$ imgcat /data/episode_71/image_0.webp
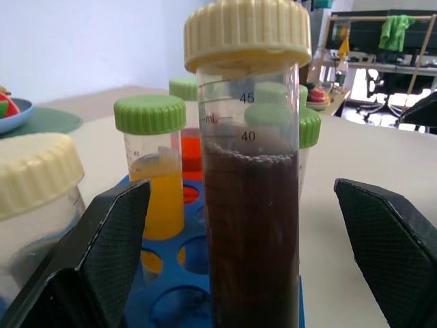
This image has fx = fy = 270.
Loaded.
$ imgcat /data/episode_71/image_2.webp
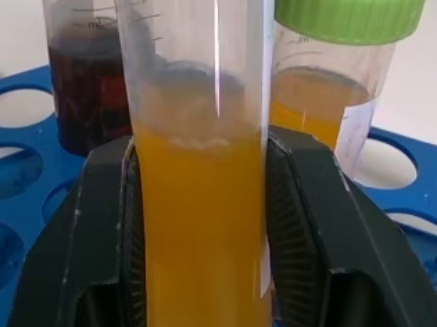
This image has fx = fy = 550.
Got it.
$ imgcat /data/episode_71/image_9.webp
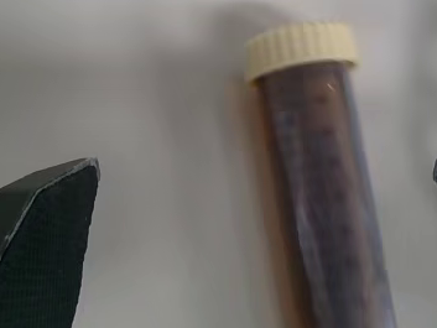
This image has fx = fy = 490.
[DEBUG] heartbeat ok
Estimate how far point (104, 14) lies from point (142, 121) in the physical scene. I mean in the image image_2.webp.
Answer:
2.6 in
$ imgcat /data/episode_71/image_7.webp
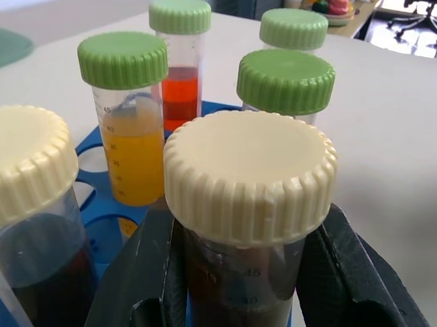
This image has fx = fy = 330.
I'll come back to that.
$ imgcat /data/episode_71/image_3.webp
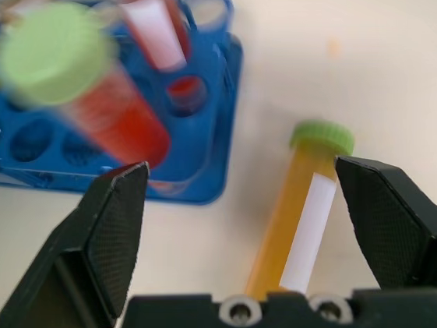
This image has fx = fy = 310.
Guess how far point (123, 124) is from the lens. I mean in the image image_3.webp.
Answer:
5.0 in
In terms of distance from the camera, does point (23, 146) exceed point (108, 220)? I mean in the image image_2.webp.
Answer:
yes
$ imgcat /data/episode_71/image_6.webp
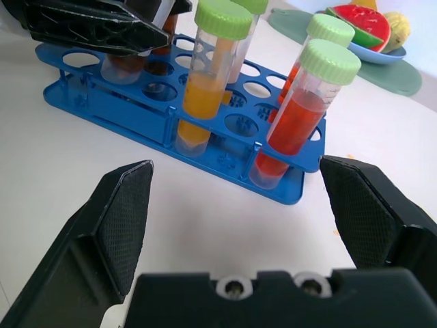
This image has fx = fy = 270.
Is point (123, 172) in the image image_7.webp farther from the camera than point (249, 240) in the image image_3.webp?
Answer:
no
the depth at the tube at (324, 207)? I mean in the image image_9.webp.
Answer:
5.6 in
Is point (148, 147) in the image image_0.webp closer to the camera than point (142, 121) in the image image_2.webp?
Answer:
no
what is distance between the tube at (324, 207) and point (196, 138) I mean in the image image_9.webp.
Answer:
1.7 in
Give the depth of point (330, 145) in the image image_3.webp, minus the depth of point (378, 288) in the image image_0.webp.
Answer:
3.6 in
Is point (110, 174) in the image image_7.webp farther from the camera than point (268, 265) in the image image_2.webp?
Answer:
yes
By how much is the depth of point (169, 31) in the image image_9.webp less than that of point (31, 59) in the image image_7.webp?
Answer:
10.2 in
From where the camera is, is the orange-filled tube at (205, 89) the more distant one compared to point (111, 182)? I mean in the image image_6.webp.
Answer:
yes
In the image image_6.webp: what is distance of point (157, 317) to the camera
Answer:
1.8 in
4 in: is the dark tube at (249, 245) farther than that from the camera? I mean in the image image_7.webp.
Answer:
no
